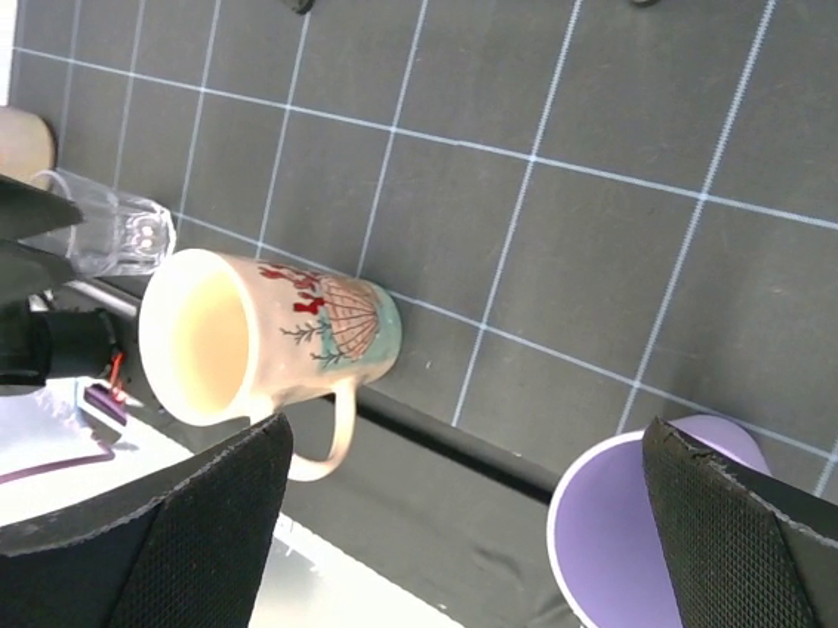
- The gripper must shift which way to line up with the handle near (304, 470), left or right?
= left
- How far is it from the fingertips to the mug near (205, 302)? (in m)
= 0.236
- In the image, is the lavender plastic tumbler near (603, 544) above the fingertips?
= no
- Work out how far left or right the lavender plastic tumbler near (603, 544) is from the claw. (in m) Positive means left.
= -0.056
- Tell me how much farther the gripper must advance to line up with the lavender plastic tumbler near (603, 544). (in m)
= 0.013
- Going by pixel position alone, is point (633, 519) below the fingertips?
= yes
